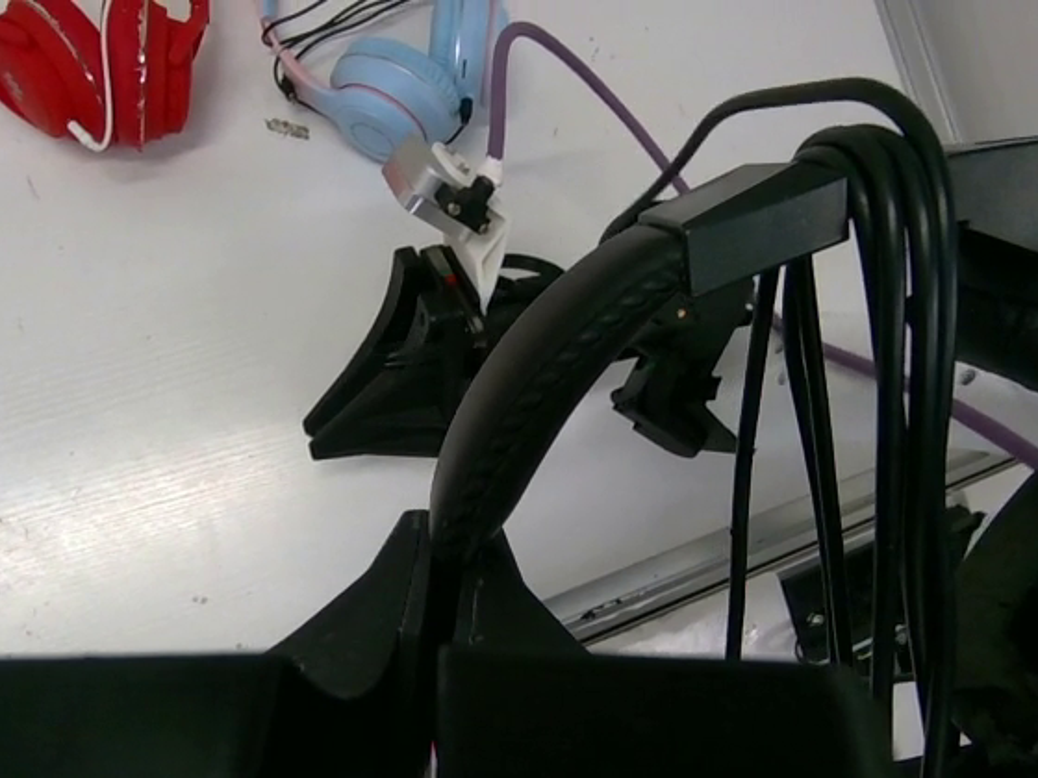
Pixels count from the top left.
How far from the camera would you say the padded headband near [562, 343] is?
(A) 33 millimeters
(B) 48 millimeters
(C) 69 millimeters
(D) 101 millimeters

D

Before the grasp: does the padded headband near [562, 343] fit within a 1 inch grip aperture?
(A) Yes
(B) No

A

